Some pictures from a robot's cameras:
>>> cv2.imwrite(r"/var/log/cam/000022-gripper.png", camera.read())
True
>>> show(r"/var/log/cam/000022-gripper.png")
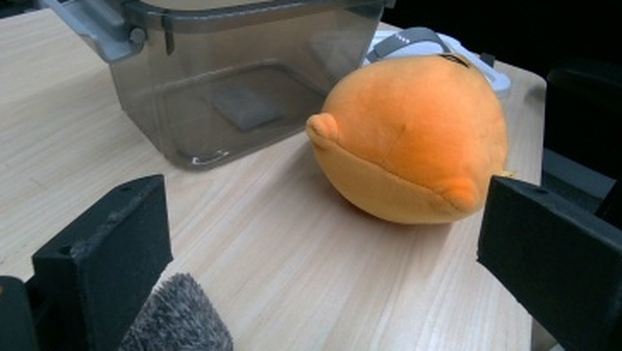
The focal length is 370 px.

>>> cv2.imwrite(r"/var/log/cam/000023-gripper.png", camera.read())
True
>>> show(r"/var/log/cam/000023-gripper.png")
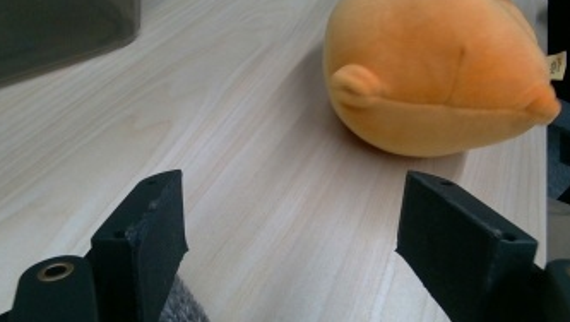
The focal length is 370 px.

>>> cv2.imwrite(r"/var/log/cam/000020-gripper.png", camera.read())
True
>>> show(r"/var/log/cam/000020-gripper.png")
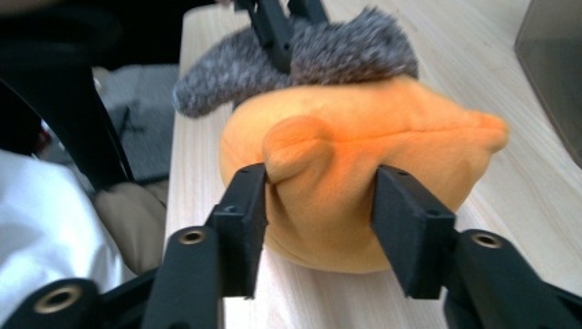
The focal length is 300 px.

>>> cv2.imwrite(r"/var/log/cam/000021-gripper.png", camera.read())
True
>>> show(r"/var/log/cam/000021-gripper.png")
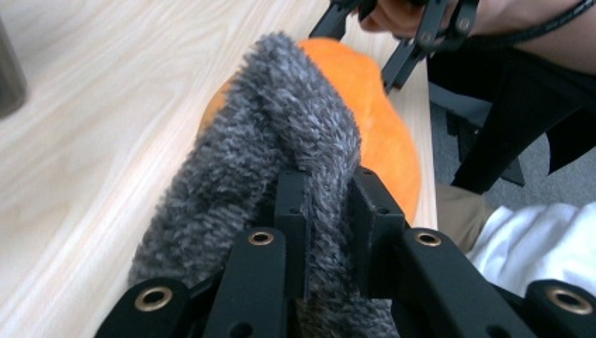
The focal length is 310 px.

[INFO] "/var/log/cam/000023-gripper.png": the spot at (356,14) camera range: 197 mm
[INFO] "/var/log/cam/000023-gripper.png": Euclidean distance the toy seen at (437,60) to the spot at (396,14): 30 mm
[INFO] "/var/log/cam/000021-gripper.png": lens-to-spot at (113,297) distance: 153 mm
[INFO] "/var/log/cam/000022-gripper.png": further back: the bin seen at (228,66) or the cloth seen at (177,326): the bin
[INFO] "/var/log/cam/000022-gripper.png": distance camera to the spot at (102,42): 198 mm
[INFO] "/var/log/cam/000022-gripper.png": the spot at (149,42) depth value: 211 mm
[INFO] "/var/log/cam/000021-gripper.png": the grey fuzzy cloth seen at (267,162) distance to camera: 98 mm
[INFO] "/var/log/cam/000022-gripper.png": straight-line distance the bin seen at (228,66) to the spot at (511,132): 321 mm
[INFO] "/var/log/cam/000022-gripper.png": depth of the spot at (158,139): 280 mm
